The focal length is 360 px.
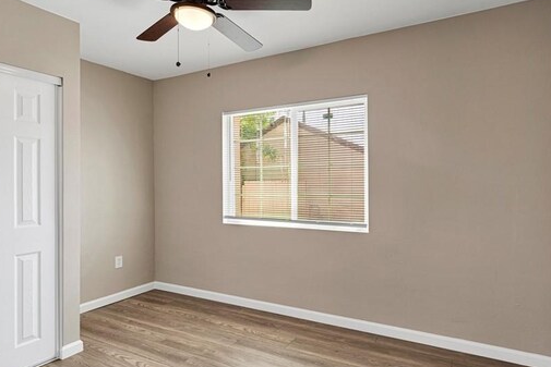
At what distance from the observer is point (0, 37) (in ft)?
7.66

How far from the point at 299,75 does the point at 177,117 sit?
1.61 m

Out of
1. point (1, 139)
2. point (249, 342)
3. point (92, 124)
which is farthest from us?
point (92, 124)

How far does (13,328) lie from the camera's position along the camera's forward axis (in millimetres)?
2419

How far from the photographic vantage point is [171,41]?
10.3 ft

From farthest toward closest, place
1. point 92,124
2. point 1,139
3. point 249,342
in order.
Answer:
point 92,124
point 249,342
point 1,139

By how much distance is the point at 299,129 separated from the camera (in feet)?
11.4

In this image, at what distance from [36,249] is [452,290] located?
3.03 metres

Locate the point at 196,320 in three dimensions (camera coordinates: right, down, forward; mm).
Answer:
(-726, 1271, 3349)

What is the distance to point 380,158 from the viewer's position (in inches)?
117

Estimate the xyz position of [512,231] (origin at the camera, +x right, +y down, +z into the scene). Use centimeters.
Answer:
(165, 33, 248)

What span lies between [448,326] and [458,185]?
1070 millimetres

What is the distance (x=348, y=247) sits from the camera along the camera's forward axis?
314 cm

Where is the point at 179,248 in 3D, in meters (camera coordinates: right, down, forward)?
(-1.11, 0.76, 4.18)

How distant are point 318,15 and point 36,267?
2.72m

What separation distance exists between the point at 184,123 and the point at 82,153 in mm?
1097

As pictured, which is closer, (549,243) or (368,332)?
(549,243)

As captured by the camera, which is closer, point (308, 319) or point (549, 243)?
point (549, 243)

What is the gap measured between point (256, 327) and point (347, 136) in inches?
74.0

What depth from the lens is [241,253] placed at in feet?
12.3

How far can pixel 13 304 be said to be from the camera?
242 cm

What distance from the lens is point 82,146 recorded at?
360 centimetres

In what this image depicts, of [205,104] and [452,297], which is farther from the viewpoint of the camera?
[205,104]
